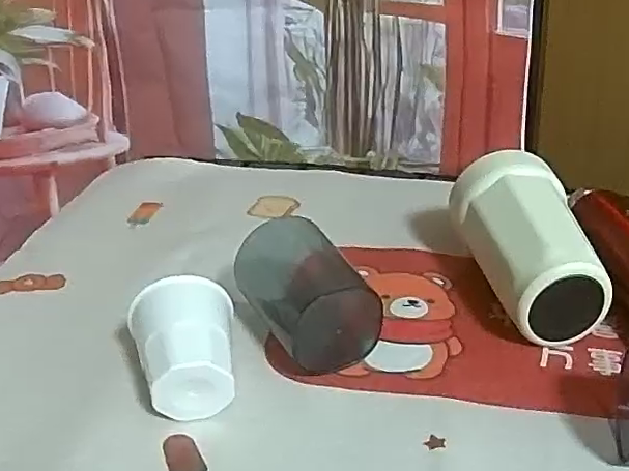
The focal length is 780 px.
Operator: If the camera were pointing due north, would the grey translucent cup at (306, 293) be west or east of the small white cup at (182, 345)?
Robot: East.
Operator: Reading the objects left to right like words in a sentence, does the small white cup at (182, 345) come after or before the grey translucent cup at (306, 293)?
Robot: Before.
